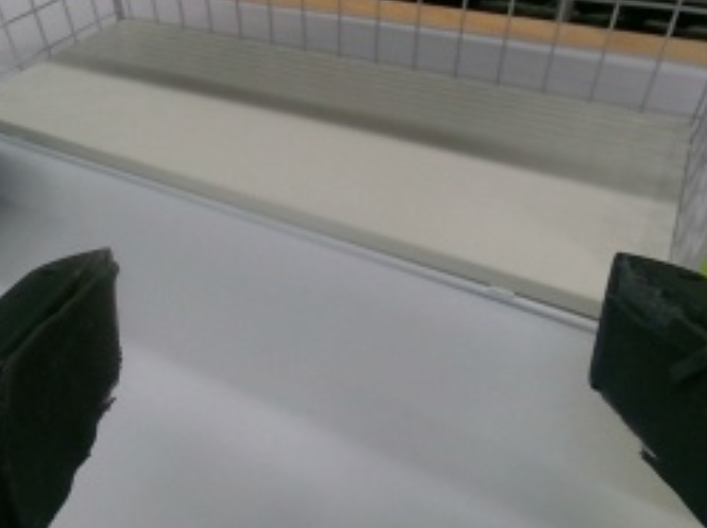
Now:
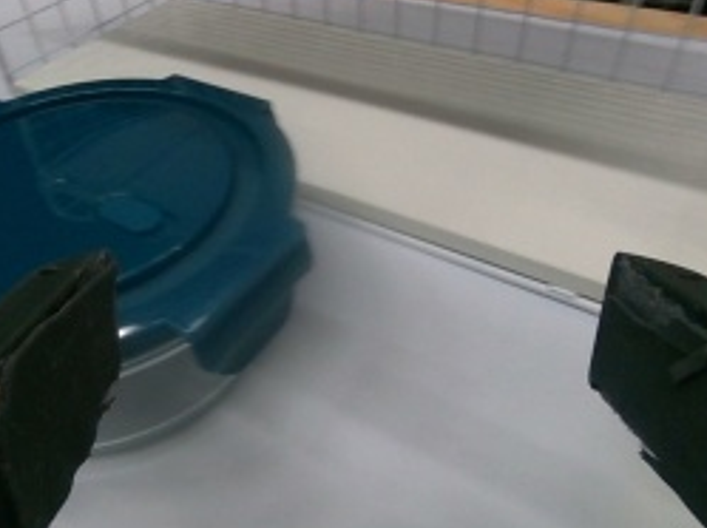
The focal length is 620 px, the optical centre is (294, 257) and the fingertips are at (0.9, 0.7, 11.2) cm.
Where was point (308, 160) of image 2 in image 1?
[257, 175]
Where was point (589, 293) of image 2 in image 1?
[528, 293]
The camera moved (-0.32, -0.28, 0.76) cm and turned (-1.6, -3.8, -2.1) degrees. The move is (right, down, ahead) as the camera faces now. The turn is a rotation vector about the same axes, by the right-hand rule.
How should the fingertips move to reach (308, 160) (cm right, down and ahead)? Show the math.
In image 1: (257, 175)
Lens distortion: small
Corrected for the turn = (257, 175) rotated by (1.6, 3.8, 2.1) degrees = (301, 157)
Disparity in x = 301 - 308 = -7 px, too small to triangulate
Depth by eye: about 29.4 cm
Right of the camera = (x - centre x) * depth / focal length = (308 - 294) * 29.4 / 620 = 0.7 cm
Down from the camera = (y - centre y) * depth / focal length = (160 - 257) * 29.4 / 620 = -4.6 cm
Offset = (right, down, depth) - fingertips = (0.7, -4.6, 29.4) - (0.9, 0.7, 11.2) = (-0.2, -5.3, 18.2) cm
Between the fingers? no
